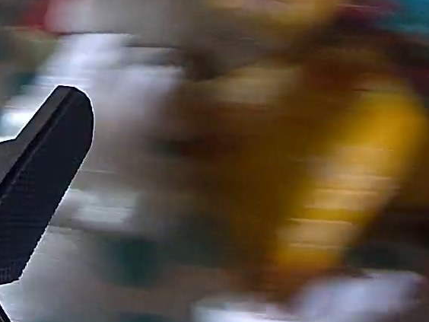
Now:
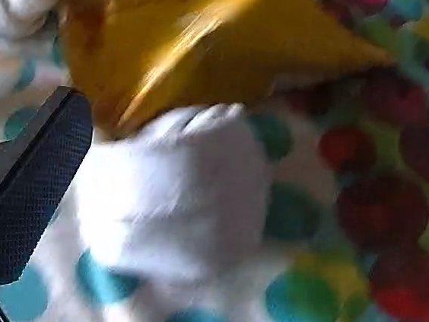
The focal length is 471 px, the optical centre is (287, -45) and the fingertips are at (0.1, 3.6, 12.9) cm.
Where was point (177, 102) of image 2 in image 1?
[329, 264]
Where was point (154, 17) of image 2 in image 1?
[289, 158]
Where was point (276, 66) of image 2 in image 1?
[408, 211]
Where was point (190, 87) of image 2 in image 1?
[342, 248]
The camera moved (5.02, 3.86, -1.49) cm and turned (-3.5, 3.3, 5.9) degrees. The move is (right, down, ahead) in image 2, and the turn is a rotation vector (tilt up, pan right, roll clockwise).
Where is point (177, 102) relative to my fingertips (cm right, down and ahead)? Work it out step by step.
In image 1: (329, 264)
Lens distortion: too large to triangulate
Estimated depth ≈ 14.3 cm
Right of the camera ≈ -3.5 cm
Down from the camera ≈ 4.7 cm
From the fingertips = (right, down, depth) - fingertips = (-3.5, 4.7, 14.3) - (0.1, 3.6, 12.9) = (-3.6, 1.1, 1.4) cm
Between the fingers? maybe
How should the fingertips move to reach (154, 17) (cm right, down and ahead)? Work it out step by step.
In image 1: (289, 158)
Lens distortion: noticeable, but triangulation still works here
Corrected for the turn = (289, 158) rotated by (3.5, -3.3, -5.9) degrees = (281, 125)
Disparity in x = 281 - 154 = 127 px
Pixels from centre = 281 - 287 = -6 px
Depth = (focal length * move right - pixels from centre * move ahead) / disparity = (471 * 5.02 - (-6) * (-1.49)) / 127 = (2364.42 - 8.94) / 127 = 2355.48 / 127 = 18.5 cm
Right of the camera ≈ -5.4 cm
Down from the camera ≈ 2.5 cm
From the fingertips = (right, down, depth) - fingertips = (-5.4, 2.5, 18.5) - (0.1, 3.6, 12.9) = (-5.5, -1.1, 5.6) cm
Between the fingers? no
